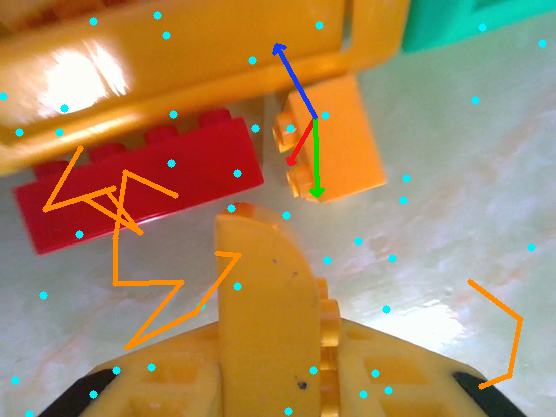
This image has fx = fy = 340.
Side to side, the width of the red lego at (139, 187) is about 0.020 m.
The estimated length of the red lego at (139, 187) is 0.064 m.
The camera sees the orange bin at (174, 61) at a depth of 0.081 m.
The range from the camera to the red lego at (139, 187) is 0.090 m.
